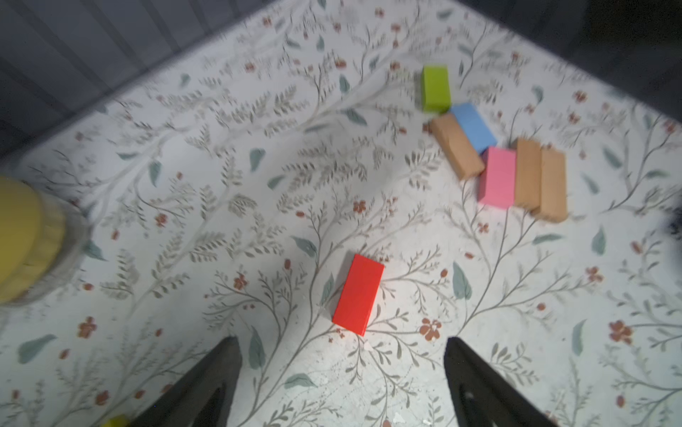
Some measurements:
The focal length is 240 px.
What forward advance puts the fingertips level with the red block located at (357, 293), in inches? 3.8 in
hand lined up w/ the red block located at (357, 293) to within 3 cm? no
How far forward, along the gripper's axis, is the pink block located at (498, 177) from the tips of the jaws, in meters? 0.174 m
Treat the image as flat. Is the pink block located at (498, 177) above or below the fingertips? above
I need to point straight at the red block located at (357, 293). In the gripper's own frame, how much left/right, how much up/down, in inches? right 0.6 in, down 2.7 in
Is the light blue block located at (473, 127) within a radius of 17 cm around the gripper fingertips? no
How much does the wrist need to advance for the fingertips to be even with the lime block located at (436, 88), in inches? 10.3 in
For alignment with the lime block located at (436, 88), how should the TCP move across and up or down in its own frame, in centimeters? right 11.7 cm, up 8.2 cm
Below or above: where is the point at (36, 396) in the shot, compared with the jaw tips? below
